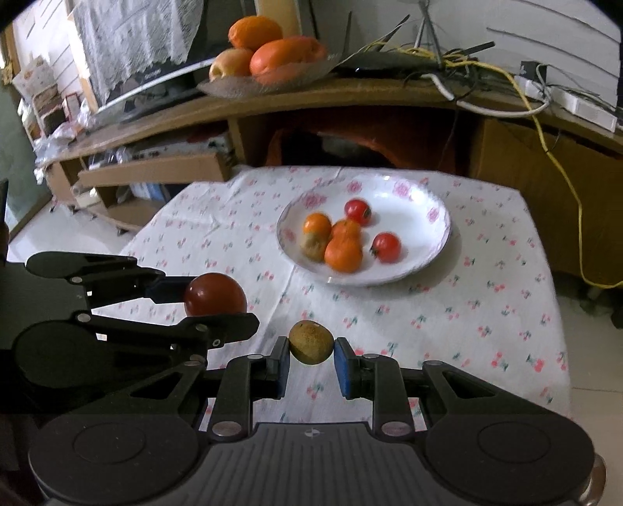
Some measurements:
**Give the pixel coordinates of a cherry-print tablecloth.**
(x=447, y=311)

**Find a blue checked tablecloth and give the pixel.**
Not in this picture.

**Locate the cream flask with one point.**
No cream flask in this image.

